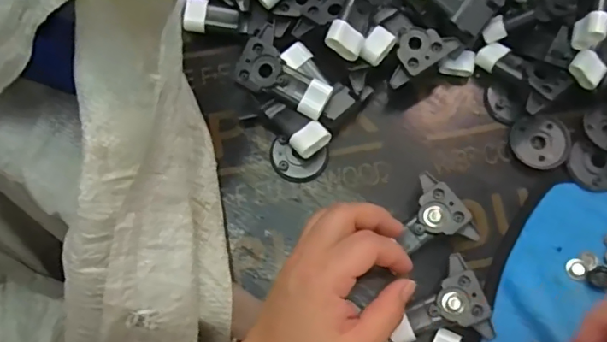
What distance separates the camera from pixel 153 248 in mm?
332

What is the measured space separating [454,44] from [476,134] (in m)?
0.066

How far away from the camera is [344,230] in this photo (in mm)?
303

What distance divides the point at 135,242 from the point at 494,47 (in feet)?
0.947

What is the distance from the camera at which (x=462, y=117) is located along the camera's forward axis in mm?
390

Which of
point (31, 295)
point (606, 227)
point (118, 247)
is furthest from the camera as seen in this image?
point (31, 295)

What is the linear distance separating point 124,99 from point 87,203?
0.221 ft

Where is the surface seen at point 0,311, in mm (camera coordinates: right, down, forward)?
(-329, 155, 580)

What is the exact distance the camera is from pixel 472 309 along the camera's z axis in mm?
320

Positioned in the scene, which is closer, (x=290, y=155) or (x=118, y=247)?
(x=118, y=247)

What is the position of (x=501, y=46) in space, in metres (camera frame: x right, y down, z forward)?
(0.149, -0.092, 0.392)

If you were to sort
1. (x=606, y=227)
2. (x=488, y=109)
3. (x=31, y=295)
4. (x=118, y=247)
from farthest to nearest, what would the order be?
(x=31, y=295)
(x=488, y=109)
(x=606, y=227)
(x=118, y=247)

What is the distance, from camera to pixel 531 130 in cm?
38.0

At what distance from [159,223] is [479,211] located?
0.716 feet

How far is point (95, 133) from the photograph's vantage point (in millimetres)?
319

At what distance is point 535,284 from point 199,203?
0.772ft

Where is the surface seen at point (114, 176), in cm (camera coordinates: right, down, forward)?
(-11.3, 0.4, 32.3)

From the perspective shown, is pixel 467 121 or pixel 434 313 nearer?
pixel 434 313

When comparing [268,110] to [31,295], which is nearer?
[268,110]

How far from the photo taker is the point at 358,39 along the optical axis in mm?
363

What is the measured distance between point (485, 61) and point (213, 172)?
21.7 centimetres

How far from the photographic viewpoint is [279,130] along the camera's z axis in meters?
0.387

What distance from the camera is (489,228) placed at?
0.361m
